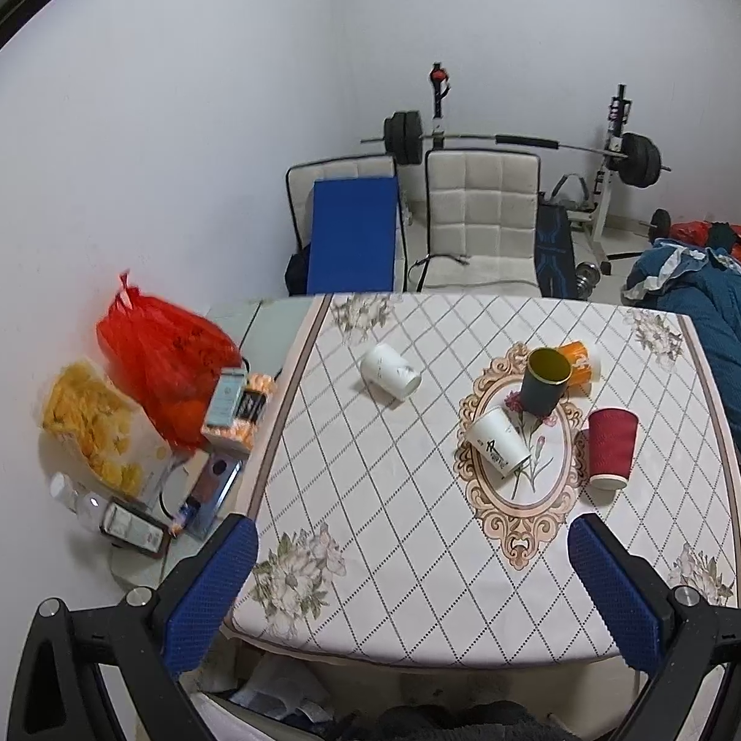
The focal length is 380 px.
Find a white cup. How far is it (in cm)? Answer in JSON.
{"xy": [496, 441], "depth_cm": 52.6}
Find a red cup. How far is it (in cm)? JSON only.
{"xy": [610, 449], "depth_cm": 49.3}
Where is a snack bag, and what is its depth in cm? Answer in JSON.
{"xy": [91, 425], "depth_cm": 41.9}
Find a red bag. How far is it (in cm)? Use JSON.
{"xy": [159, 351], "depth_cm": 53.6}
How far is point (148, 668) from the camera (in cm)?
4.6
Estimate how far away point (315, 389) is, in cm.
67.2
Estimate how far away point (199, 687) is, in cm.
65.1
